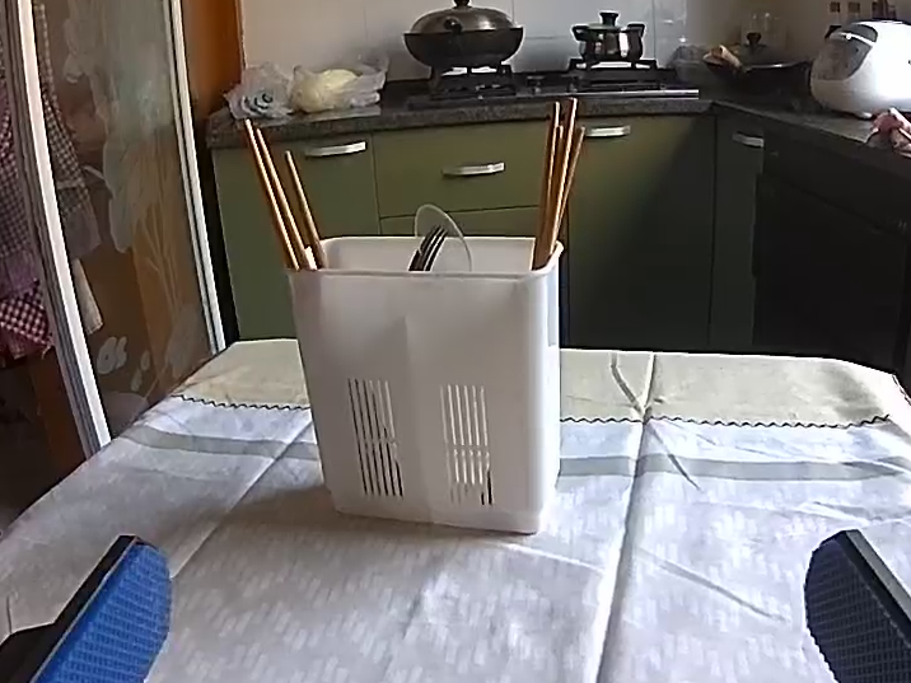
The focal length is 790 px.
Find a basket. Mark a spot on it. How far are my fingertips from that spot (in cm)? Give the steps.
Where the fingertips would meet: pixel (484, 549), depth ~ 12.9 cm
Basket: pixel (431, 373), depth ~ 40.9 cm
Forward = object depth - fingertip depth = 40.9 - 12.9 = 28.0 cm
Right of the fingertips ~ -2.5 cm
Down from the fingertips ~ -1.6 cm
Distance = sqrt(forward**2 + right**2 + down**2) = sqrt(28.0**2 + (-2.5)**2 + (-1.6)**2) = 28.2 cm
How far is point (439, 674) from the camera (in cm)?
34.1
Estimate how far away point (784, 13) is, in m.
2.240
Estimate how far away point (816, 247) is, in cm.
145.1
